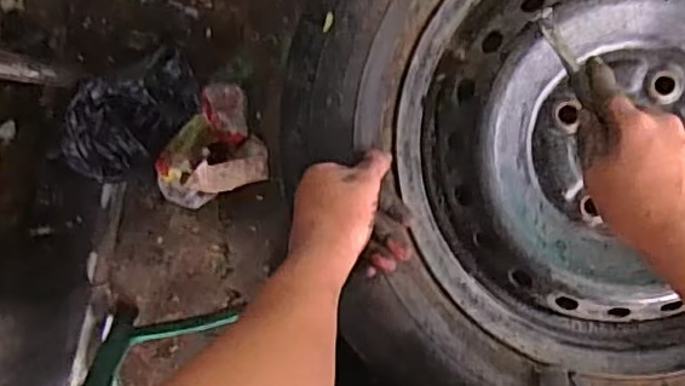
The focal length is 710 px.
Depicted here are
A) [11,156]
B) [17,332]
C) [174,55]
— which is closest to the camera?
[17,332]

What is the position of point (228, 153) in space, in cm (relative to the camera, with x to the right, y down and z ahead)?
(-18.6, -6.5, 117.1)

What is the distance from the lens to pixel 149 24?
1.044m

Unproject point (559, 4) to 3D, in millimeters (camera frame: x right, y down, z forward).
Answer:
(170, -147, 554)

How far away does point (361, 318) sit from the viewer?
1.933ft

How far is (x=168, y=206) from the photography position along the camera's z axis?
122.7 centimetres

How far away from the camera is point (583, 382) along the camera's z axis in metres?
0.586

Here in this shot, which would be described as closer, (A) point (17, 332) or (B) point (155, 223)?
(A) point (17, 332)

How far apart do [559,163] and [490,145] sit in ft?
0.215

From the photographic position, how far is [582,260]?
1.925 feet

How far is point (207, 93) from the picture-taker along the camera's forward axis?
1164 mm

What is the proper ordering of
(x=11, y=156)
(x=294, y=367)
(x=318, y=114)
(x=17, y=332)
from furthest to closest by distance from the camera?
(x=11, y=156) > (x=17, y=332) > (x=318, y=114) > (x=294, y=367)

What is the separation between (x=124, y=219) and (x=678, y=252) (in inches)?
38.09

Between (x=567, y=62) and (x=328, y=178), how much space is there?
0.200m

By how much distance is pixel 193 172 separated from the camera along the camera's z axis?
1.178m

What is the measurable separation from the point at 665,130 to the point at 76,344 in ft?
3.019

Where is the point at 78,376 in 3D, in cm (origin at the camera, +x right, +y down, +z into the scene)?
(-41.4, 28.8, 112.6)

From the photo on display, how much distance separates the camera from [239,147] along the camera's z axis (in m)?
1.188

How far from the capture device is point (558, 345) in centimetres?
60.4

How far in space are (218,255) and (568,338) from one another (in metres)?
0.766

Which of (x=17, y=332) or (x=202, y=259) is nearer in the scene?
(x=17, y=332)

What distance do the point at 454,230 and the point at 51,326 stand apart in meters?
0.605

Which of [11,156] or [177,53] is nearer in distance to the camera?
[177,53]
